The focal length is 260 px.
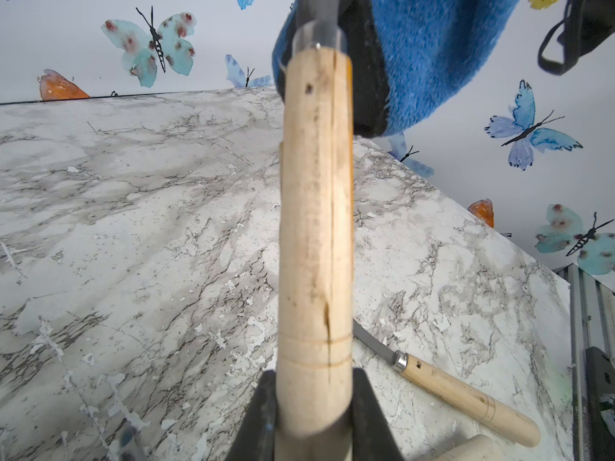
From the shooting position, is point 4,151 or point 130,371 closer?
point 130,371

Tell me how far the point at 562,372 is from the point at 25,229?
60.0cm

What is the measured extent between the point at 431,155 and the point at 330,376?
24.39 inches

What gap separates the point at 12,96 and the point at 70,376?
1.283 feet

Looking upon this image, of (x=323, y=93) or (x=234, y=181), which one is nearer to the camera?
(x=323, y=93)

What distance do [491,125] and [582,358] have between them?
38.4cm

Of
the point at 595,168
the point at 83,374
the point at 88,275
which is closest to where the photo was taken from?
the point at 83,374

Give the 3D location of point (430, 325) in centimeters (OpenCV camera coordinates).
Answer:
(14.4, 10.4, 30.5)

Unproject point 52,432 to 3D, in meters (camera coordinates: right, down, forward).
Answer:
(-0.158, 0.117, 0.156)

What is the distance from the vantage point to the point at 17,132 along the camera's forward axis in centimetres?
30.0

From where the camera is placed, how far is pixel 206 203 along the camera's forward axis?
1.044ft

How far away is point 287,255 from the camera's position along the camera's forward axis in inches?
2.79

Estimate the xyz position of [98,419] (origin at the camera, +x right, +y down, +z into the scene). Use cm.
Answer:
(-13.7, 11.6, 16.6)

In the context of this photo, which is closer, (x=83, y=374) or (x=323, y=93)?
(x=323, y=93)

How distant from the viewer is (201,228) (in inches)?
11.47

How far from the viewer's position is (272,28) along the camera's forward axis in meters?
0.567

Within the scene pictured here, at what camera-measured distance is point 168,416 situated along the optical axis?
17.8 centimetres

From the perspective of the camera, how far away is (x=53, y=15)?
0.337 m

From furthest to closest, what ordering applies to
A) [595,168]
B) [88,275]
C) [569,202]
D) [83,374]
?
[569,202] → [595,168] → [88,275] → [83,374]

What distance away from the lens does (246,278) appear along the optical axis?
26.8 centimetres

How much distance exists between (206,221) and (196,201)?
0.108ft

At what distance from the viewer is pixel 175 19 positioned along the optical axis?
0.434 metres

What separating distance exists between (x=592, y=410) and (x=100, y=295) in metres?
0.517
